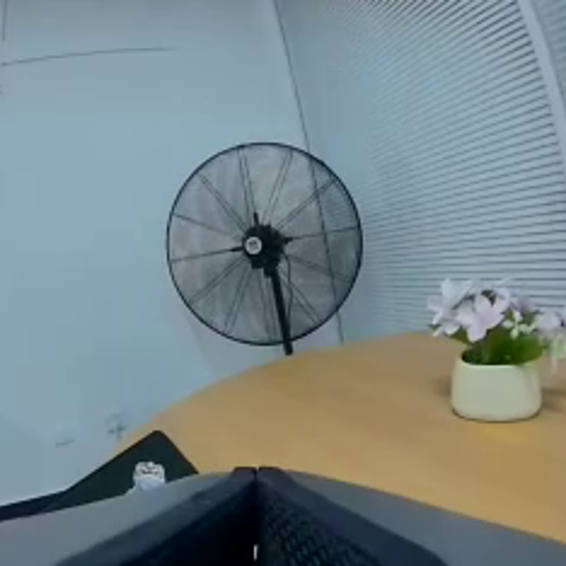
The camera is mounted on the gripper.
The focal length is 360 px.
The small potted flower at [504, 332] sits 395mm from the camera.
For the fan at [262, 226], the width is 761mm.
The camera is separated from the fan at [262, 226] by 1389mm.
